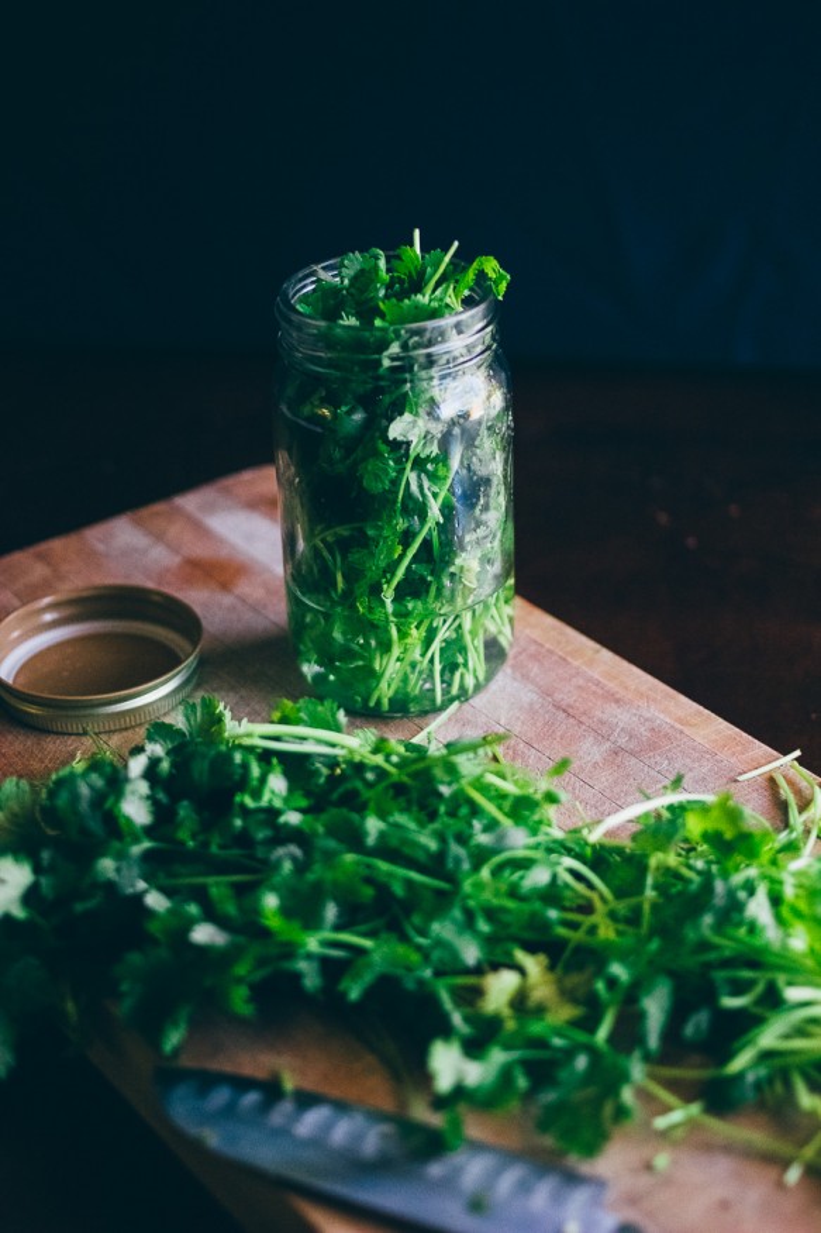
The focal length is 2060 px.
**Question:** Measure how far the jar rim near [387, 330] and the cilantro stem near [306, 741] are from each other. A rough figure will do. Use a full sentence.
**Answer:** The actual distance between the jar rim near [387, 330] and the cilantro stem near [306, 741] is close to 15 cm.

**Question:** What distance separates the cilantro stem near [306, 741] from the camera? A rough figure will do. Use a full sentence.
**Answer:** From the lens, the cilantro stem near [306, 741] is about 73 cm away.

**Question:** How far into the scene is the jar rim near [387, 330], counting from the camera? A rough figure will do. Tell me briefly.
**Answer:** The depth of the jar rim near [387, 330] is 72 cm.

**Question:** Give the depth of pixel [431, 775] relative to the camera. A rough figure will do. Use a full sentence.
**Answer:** Judging by eye, pixel [431, 775] is 68 cm from the camera.

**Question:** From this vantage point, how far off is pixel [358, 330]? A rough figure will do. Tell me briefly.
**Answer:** The depth of pixel [358, 330] is 72 cm.

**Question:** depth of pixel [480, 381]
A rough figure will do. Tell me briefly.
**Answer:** The distance between the lens and pixel [480, 381] is 76 cm.

